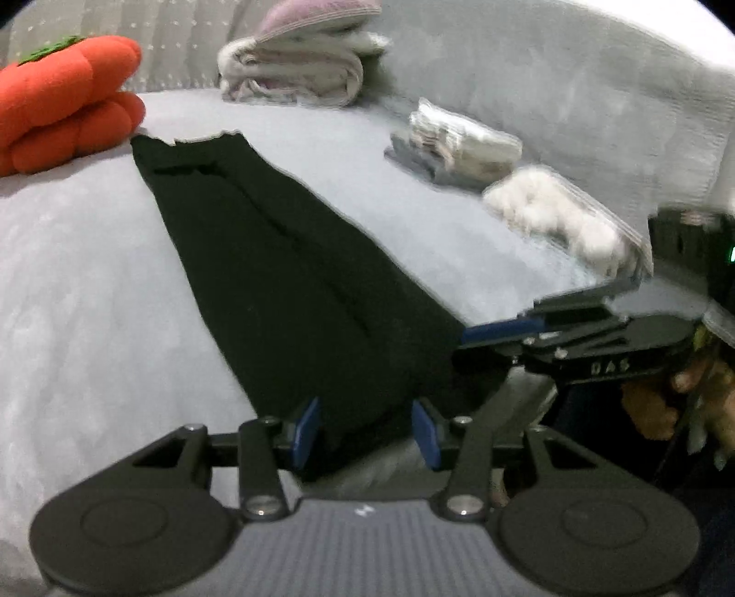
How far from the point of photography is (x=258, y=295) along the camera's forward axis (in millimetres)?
242

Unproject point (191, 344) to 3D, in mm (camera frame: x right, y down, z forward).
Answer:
(-112, 14, 201)

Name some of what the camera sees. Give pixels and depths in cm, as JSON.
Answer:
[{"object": "grey bed", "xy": [83, 285], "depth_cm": 20.6}, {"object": "long black garment", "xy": [285, 276], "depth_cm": 26.5}]

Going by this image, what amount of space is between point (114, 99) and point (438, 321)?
0.719 m

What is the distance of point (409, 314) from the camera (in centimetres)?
26.6

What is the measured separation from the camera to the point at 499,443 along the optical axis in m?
0.092

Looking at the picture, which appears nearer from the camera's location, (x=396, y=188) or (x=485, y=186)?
(x=396, y=188)

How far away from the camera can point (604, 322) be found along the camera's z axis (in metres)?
0.165

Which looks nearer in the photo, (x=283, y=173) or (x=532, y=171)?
(x=283, y=173)

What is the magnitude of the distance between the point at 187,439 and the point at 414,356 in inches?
6.66

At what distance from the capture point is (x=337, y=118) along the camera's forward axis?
0.910 metres

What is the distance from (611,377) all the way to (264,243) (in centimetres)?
28.4

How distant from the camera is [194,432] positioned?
90mm

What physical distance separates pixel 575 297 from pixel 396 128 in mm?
920

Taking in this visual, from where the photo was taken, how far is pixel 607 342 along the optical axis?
5.57 inches

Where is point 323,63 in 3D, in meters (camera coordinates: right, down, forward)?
(-0.152, -0.938, 0.971)

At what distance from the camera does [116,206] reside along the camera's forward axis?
0.303 metres
